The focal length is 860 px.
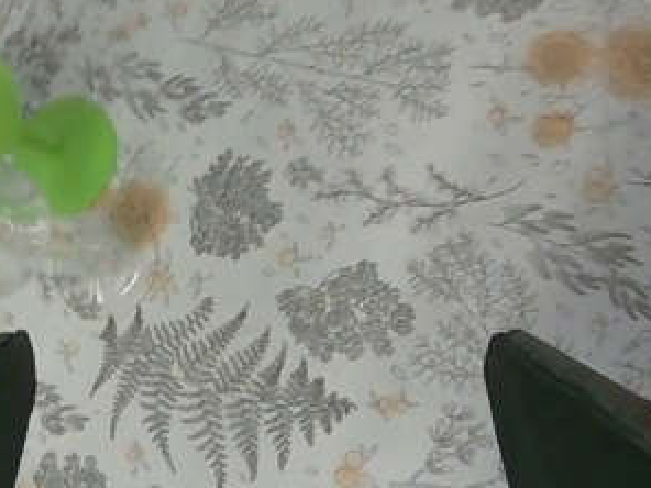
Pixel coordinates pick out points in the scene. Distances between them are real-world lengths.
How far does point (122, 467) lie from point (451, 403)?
0.626ft

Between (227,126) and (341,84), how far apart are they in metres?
0.071

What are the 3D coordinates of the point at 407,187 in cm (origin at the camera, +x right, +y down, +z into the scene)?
(4.4, -3.0, 46.8)

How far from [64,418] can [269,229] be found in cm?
16.6

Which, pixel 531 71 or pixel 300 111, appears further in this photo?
pixel 300 111

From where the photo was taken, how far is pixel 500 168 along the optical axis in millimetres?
457

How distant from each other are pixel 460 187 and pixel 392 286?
0.063 m

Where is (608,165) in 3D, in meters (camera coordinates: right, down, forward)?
(0.142, -0.039, 0.444)

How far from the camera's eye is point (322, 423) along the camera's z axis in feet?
1.514

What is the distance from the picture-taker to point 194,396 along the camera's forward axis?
482 millimetres

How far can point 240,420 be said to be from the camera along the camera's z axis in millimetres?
473

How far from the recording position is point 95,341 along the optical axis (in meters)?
0.503

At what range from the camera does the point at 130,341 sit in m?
0.498

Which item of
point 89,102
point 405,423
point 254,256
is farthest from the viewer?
point 89,102

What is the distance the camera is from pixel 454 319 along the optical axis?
452 millimetres

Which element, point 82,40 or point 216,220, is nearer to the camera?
point 216,220

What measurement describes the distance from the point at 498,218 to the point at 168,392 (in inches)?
8.12

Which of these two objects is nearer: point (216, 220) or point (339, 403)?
point (339, 403)

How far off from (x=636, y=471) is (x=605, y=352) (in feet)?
1.166

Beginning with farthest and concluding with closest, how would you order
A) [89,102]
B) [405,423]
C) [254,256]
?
1. [89,102]
2. [254,256]
3. [405,423]

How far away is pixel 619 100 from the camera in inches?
17.60

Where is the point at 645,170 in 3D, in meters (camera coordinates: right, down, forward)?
(0.159, -0.037, 0.439)

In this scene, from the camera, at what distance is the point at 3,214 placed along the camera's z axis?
377 millimetres
